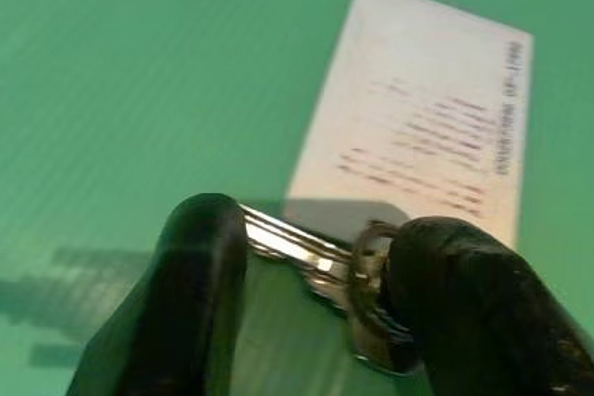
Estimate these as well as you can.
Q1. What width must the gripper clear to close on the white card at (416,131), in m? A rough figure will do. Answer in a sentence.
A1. From the image, the width of the white card at (416,131) is estimated at 0.05 m.

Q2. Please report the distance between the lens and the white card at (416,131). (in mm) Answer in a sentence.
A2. In this image, the depth of the white card at (416,131) is roughly 133 mm.

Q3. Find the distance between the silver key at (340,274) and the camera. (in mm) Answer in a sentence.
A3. The silver key at (340,274) appears at a camera distance of 111 mm.

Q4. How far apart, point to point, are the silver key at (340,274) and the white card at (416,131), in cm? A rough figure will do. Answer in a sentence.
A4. Between the silver key at (340,274) and the white card at (416,131), the distance is 4 cm.

